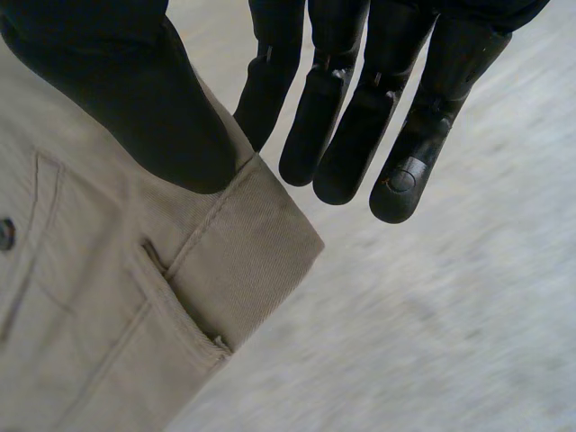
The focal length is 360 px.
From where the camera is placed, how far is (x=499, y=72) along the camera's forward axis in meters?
0.59

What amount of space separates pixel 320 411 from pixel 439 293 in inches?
8.73

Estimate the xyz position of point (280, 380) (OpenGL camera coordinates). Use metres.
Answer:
(-0.006, -0.216, -0.457)

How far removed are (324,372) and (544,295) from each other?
0.32 m

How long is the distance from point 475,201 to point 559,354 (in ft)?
0.74

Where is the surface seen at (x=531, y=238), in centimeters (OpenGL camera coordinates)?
(35.3, -3.7, -50.2)

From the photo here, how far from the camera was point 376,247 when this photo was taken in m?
0.51

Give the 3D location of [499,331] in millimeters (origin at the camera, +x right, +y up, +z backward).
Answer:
(287, -159, -470)

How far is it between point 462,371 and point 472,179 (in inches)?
10.76

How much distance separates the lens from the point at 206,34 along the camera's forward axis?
2.077 feet

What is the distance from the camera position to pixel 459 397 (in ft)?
1.46

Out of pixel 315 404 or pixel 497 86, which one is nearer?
pixel 315 404

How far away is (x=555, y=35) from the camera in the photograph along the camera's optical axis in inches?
23.64

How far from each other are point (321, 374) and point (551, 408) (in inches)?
11.26

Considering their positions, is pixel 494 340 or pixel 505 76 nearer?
pixel 494 340

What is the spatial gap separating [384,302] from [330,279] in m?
0.08

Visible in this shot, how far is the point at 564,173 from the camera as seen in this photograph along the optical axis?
53.2 cm

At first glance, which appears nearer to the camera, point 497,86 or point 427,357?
point 427,357

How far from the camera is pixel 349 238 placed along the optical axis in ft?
1.71

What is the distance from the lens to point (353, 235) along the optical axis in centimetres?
52.1

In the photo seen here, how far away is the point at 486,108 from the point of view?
22.31 inches
